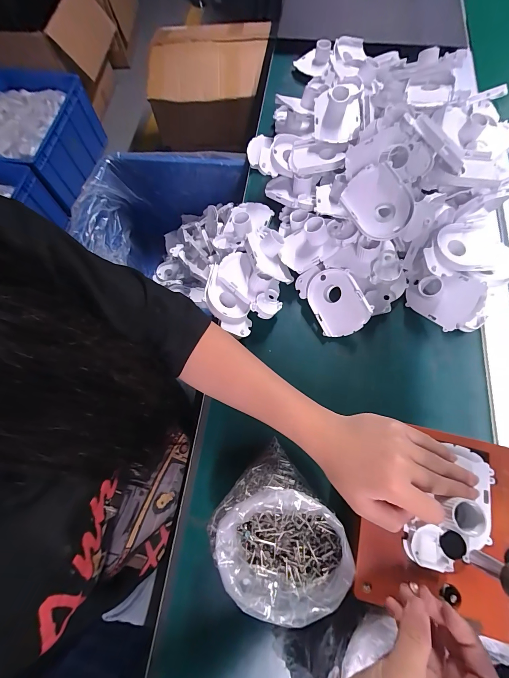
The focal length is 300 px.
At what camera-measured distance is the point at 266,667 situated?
0.950 ft

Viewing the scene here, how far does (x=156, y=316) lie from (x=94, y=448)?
4.96 inches

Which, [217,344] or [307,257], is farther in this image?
[307,257]

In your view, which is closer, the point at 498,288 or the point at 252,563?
the point at 252,563

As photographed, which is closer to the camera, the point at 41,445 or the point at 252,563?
the point at 41,445

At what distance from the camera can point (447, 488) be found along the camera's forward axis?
257 millimetres

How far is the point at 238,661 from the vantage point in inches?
11.55

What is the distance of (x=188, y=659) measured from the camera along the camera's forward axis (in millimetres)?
294

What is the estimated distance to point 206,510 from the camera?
32.5 cm

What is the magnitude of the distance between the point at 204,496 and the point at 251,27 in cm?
146.6

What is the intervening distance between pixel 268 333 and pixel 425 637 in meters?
0.311

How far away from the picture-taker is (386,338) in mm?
401

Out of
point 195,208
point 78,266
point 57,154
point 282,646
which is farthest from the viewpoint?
point 57,154

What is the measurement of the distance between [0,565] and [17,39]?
5.452 ft

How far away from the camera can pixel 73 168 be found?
1.239m

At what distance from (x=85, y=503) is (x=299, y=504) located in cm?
17.5

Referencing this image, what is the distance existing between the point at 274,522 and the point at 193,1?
254.8 cm

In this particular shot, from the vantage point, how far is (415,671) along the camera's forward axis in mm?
186

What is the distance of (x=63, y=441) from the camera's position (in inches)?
8.24

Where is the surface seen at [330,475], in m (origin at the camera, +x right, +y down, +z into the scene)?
(0.070, 0.124, 0.271)

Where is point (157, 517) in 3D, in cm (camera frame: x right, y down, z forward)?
(-11.7, 21.5, 35.7)

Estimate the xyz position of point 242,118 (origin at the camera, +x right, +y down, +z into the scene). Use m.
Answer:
(-0.041, -0.738, 0.992)

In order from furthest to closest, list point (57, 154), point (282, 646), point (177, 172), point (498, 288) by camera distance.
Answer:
point (57, 154)
point (177, 172)
point (498, 288)
point (282, 646)
